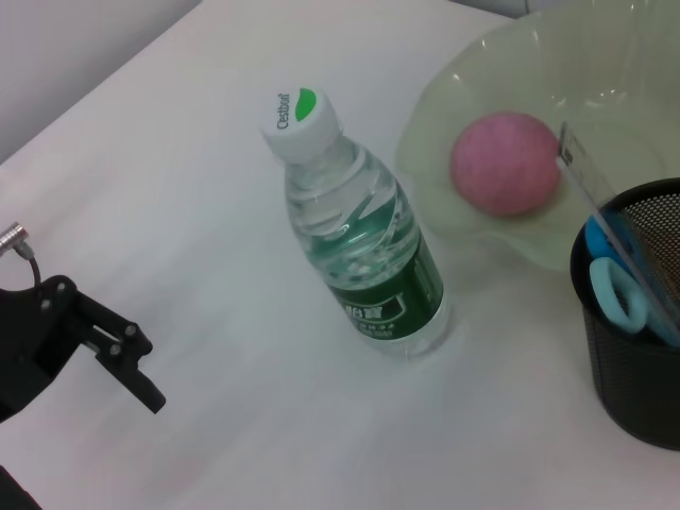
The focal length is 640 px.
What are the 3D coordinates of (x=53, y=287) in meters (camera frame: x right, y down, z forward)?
(-0.142, 0.015, 0.314)

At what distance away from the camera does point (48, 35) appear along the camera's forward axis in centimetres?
71.0

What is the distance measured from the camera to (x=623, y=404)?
0.295 meters

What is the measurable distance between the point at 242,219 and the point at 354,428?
0.215 metres

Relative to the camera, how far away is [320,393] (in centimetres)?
39.4

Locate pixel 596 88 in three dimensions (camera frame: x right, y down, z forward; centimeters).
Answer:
(17.0, -11.4, 44.2)

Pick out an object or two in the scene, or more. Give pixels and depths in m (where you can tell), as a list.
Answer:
- clear ruler [595,213]
- pink peach [507,162]: 0.378 m

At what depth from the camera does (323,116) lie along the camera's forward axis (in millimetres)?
266

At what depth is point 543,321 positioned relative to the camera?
14.52 inches

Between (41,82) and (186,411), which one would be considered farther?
(41,82)

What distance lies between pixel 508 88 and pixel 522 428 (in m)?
0.235

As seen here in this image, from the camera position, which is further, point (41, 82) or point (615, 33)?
point (41, 82)

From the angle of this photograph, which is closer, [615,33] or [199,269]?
[615,33]

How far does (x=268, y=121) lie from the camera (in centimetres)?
27.2

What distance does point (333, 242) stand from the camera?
303mm

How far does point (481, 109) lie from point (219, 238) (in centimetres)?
22.5

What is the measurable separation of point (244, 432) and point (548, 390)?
0.182 metres

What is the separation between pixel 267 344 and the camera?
43.3 centimetres
